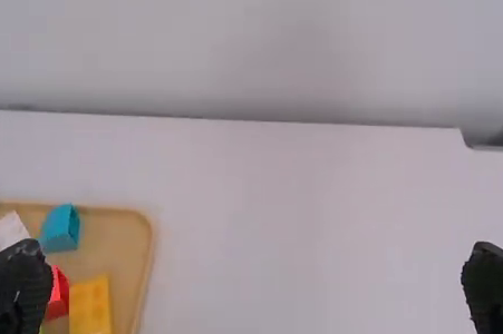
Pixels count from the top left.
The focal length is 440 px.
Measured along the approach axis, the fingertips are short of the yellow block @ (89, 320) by 6.6 in.
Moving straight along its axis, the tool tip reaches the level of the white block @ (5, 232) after 9.7 in.
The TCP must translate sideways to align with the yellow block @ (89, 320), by 5.2 in to the left.
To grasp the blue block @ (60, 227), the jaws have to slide left.
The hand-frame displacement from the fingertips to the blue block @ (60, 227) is 6.9 in to the left, 7.8 in down and 9.4 in forward.
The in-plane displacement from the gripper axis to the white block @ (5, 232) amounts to 9.3 in to the left and 8.4 in down.
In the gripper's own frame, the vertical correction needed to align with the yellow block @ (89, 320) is 9.3 in down.
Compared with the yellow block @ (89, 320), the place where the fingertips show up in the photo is higher.
